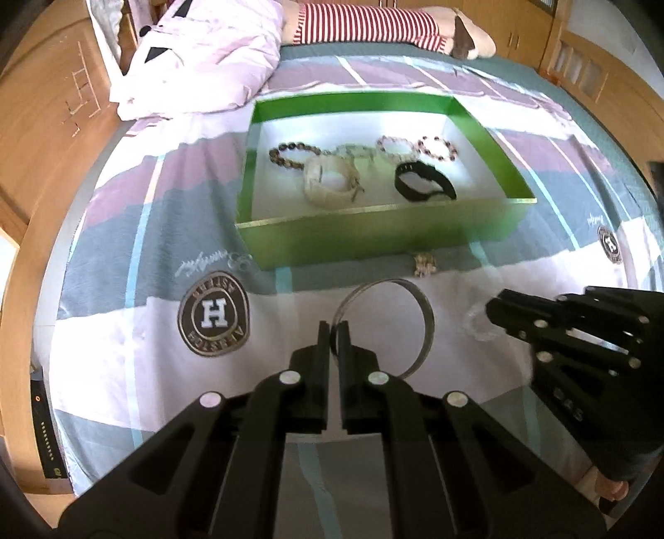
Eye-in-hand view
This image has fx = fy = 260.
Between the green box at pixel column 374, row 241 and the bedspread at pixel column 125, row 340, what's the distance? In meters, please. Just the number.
0.272
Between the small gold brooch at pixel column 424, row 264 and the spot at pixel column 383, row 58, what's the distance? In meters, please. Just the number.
0.636
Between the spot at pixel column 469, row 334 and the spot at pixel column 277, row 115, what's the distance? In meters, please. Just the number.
0.329
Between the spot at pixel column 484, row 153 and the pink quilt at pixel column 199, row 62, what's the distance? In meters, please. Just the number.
0.539
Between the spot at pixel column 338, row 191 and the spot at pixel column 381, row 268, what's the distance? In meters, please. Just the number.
0.100
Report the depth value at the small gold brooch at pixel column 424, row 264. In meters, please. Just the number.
0.224
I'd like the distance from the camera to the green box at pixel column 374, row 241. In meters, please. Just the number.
0.212
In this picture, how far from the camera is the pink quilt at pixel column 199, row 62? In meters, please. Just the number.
0.344
